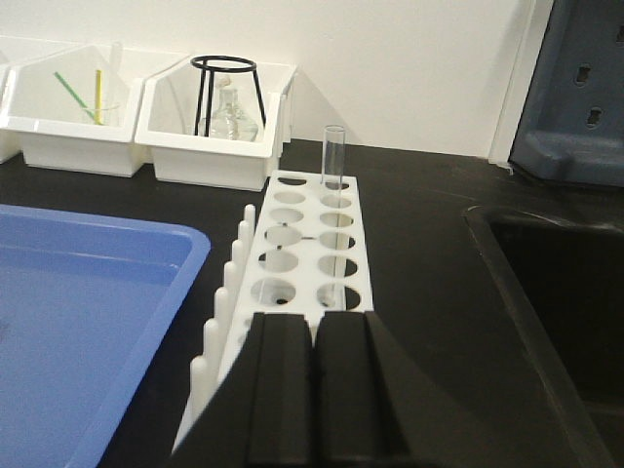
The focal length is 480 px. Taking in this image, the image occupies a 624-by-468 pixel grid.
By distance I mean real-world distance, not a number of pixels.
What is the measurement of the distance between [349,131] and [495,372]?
48.8 centimetres

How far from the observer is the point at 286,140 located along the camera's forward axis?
2.421 ft

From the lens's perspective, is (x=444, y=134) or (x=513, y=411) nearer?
(x=513, y=411)

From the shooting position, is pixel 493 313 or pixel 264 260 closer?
pixel 264 260

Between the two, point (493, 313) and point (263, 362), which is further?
point (493, 313)

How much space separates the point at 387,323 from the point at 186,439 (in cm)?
33.0

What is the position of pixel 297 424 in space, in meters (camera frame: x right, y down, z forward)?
(-0.002, 0.032, 0.076)

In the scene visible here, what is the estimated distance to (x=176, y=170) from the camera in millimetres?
575

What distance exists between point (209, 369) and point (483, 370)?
0.686 ft

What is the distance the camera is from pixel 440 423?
73mm

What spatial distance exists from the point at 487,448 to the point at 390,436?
0.047 feet

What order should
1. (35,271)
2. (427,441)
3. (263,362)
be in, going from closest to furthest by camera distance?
(427,441), (263,362), (35,271)

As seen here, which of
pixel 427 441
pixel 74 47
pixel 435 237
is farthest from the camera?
pixel 74 47

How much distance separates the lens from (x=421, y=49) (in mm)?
698

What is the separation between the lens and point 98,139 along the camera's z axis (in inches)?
21.39

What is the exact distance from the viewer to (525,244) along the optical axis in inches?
23.00

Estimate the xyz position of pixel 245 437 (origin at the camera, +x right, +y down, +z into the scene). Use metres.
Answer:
(-0.010, 0.033, 0.073)

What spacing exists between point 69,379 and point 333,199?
8.35 inches

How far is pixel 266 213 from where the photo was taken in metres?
0.33

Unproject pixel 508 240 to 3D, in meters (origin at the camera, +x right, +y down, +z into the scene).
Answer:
(0.239, 0.026, 0.582)

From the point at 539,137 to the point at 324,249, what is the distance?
53.4cm

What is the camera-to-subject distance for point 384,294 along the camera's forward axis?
421 millimetres

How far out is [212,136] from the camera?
60.5 centimetres
